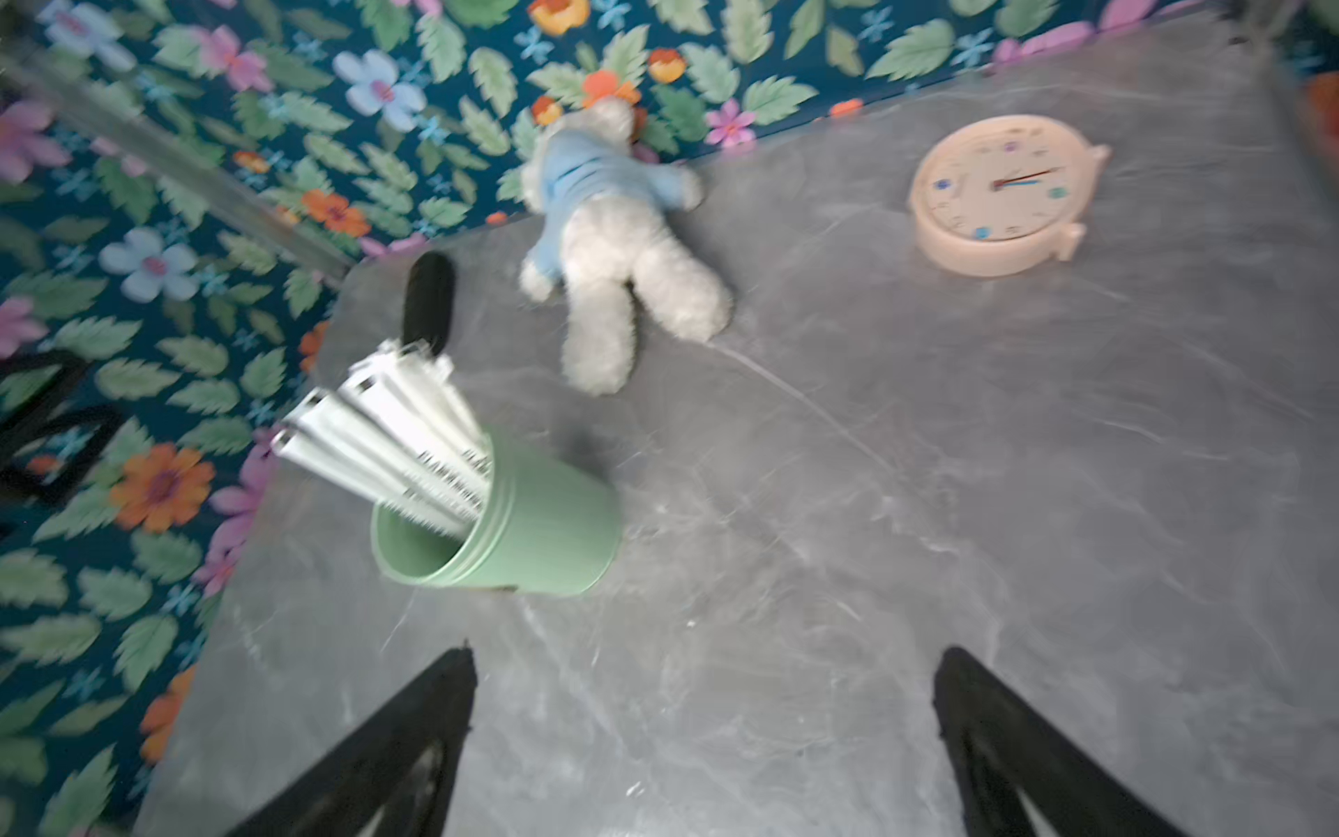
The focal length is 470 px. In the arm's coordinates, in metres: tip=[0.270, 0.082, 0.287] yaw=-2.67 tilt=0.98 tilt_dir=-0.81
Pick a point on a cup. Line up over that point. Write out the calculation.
Cup: at (520, 530)
Where the gripper would land: (848, 666)
Error right in the image ≈ -0.187 m
Error up in the image ≈ 0.074 m
Image right, in the arm's axes = (cos(yaw), sin(yaw)) = (cos(-2.67), sin(-2.67)) = (-0.891, -0.454)
Image up, in the arm's axes = (-sin(yaw), cos(yaw)) = (0.454, -0.891)
Move = error right × image right + error up × image up = -0.187 × (-0.891, -0.454) + 0.074 × (0.454, -0.891) = (0.200, 0.019) m
New position = tip + move = (0.270, 0.082) + (0.200, 0.019) = (0.470, 0.101) m
Distance to move = √(0.200² + 0.019²) = 0.201 m
Lined up before moving (within 0.02 m)? 0.201 ≥ 0.02, so no
